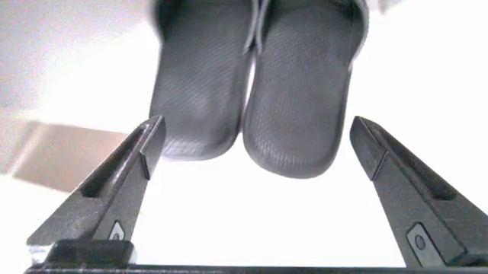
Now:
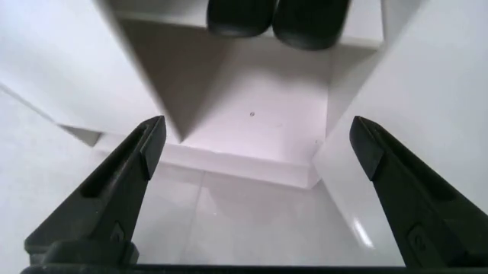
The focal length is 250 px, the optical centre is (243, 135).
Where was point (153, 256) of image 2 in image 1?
out of view
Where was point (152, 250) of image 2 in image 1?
out of view
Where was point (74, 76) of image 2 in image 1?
out of view
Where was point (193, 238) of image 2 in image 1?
out of view
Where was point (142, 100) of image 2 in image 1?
hidden
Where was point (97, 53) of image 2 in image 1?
out of view
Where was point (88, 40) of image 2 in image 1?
out of view
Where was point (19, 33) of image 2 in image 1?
out of view
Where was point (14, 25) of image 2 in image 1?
out of view
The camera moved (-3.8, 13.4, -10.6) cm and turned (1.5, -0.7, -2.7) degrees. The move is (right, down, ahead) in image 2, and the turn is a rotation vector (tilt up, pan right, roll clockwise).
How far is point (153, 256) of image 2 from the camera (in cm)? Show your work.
Same point in image 1: out of view, so can't triangulate
Depth ~ 52.8 cm
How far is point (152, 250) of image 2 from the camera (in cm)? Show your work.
Same point in image 1: out of view, so can't triangulate
Depth ~ 53.4 cm
